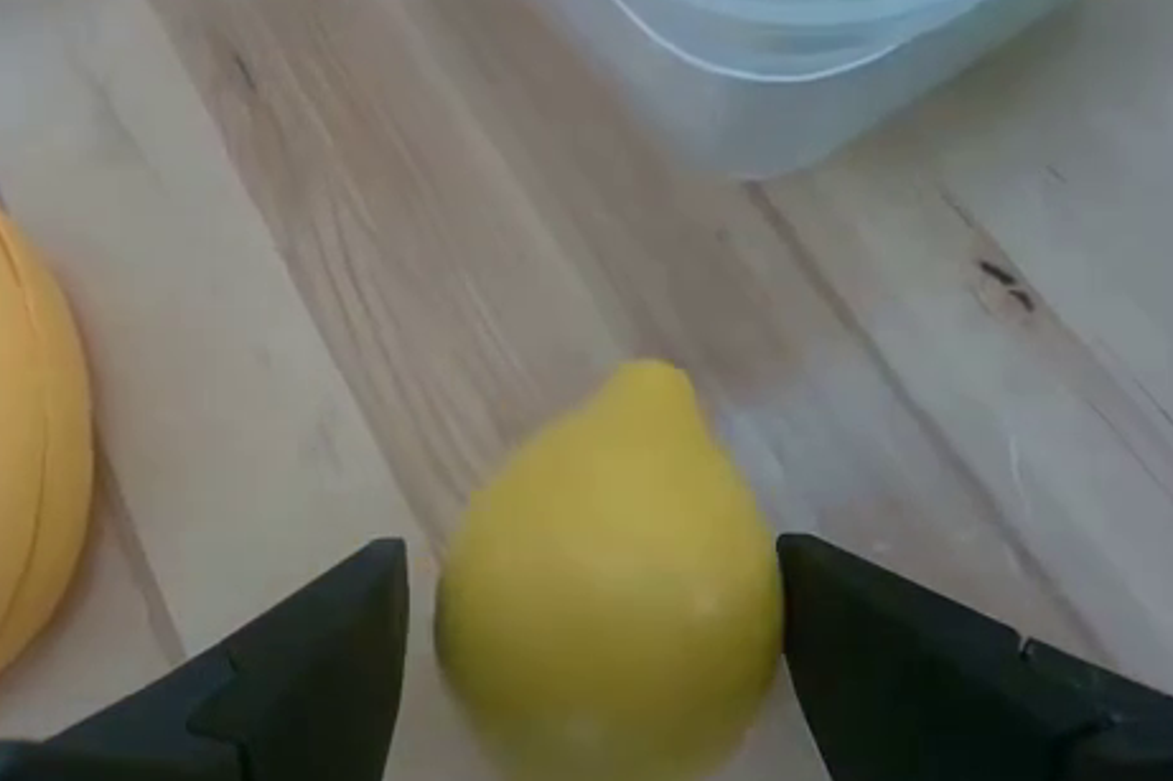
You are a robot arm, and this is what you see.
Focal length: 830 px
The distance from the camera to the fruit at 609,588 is 3.6 in.
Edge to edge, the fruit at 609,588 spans 1.7 in.
